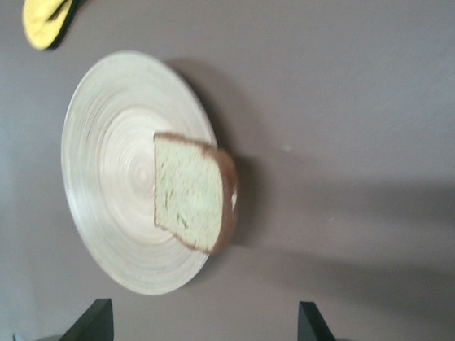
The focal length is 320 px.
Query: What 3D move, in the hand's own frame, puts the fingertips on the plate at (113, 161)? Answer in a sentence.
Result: I can touch the plate at (113, 161) with my fingertips by moving 14.8 centimeters to the left, 7.4 centimeters up and 28.8 centimeters forward.
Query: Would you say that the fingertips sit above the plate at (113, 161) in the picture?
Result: No.
